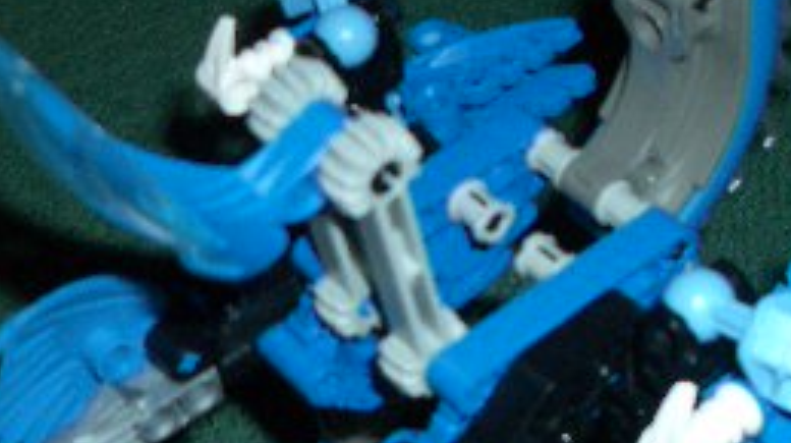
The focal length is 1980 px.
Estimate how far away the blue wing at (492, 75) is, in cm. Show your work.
Edges: (394, 109), (585, 63)
Actual size ≈ 3.2 cm
Size in pixels = √((585 - 394)² + (109 - 63)²) = 196 px
Distance = focal length × actual size / size in pixels = 1980 × 3.2 / 196 = 32.3 cm
